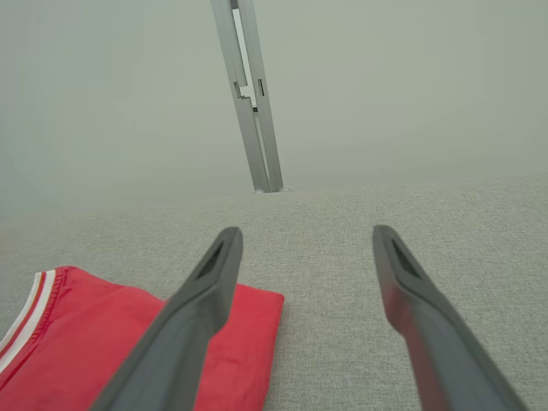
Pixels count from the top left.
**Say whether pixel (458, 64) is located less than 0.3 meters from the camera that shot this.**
Nope.

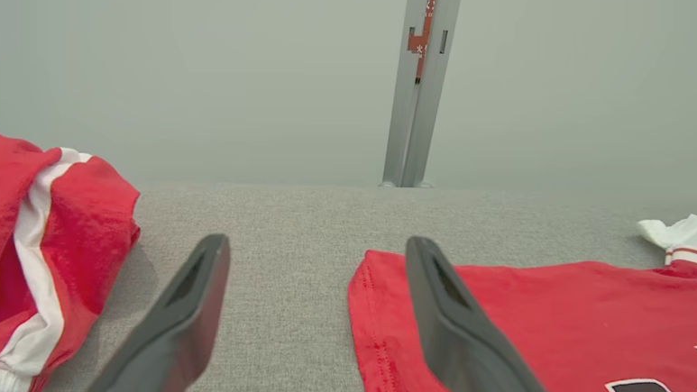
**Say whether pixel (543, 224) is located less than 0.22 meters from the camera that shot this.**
Nope.

